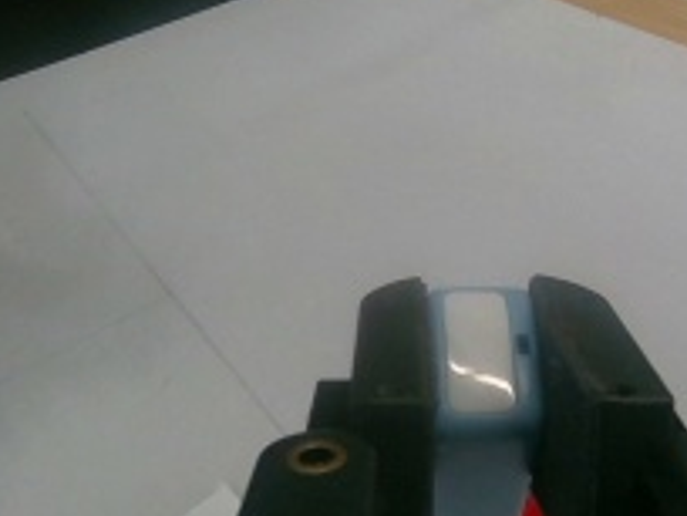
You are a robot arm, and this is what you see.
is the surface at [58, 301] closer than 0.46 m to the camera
Yes
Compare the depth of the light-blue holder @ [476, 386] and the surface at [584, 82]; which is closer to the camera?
The light-blue holder @ [476, 386]
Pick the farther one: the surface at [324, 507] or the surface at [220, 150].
The surface at [220, 150]
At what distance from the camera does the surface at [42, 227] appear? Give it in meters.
0.336 m
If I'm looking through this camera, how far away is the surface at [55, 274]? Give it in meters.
0.308 m
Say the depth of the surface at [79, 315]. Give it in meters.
0.287 m
